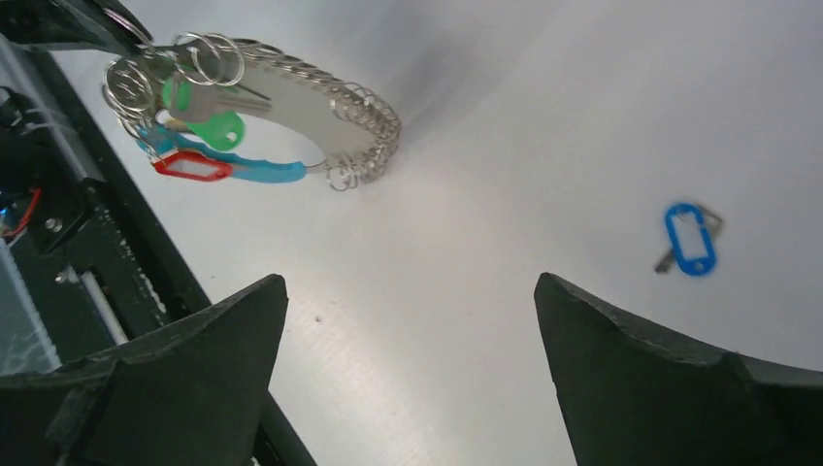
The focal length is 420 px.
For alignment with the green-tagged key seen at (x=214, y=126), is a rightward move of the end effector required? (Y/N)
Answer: N
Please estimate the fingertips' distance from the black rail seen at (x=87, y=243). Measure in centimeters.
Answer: 41.5 centimeters
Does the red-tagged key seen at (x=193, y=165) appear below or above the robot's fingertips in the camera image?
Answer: above
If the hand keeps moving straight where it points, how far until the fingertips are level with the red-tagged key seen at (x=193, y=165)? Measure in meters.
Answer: 0.097 meters
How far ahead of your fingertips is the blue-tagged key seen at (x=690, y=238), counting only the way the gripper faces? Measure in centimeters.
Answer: 8.5 centimeters
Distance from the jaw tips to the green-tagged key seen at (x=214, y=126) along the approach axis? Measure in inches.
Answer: 3.8 inches
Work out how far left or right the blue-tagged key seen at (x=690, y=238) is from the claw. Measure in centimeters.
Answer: 18.2 centimeters right
